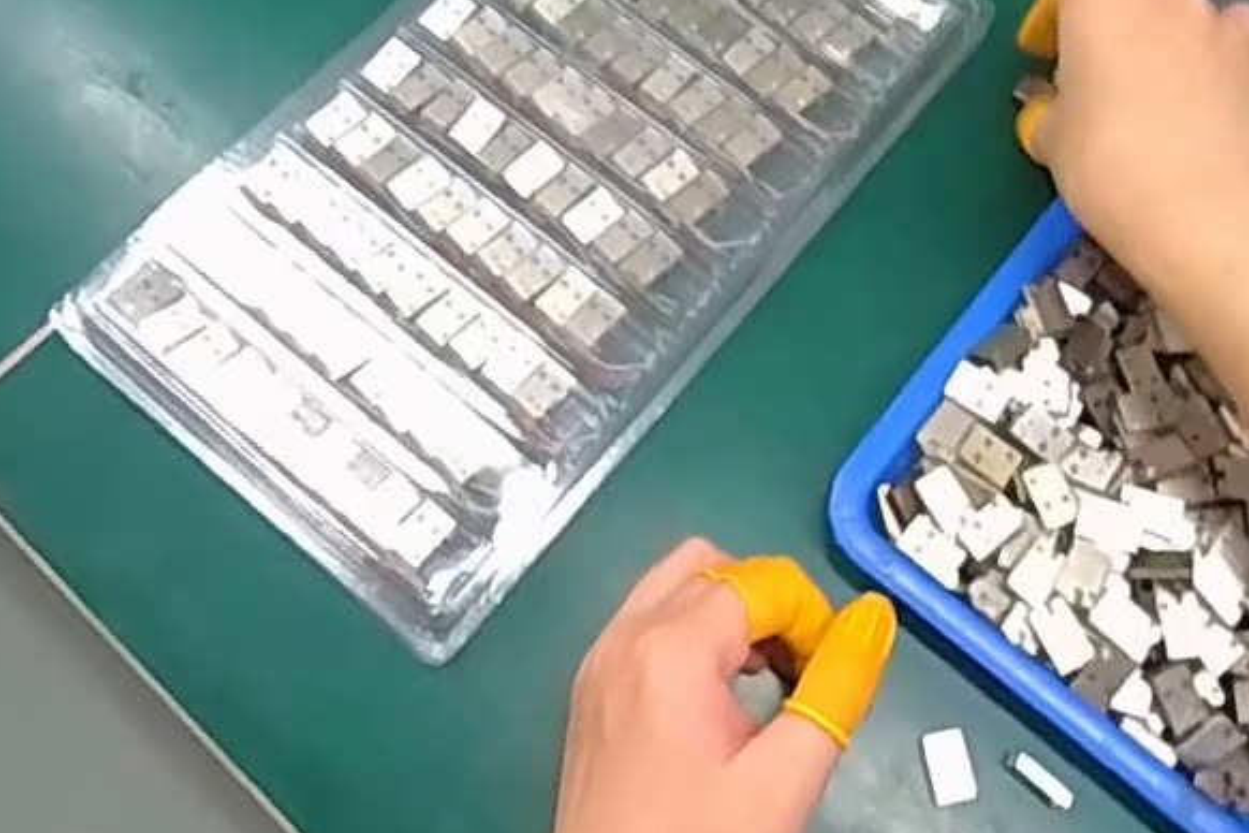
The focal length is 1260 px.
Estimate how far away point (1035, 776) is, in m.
0.363
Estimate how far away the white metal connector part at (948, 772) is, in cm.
36.6
